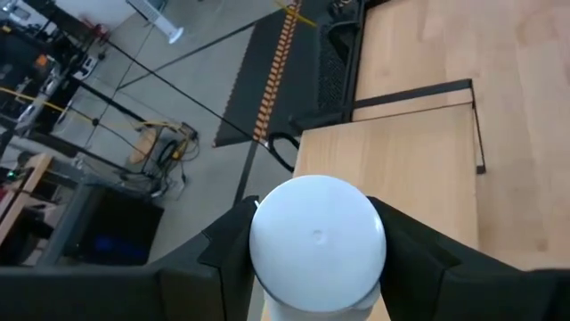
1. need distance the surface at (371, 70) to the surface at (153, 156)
2.69 meters
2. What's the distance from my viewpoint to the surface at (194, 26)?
4.00 meters
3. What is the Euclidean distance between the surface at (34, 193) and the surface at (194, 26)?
3.00 meters
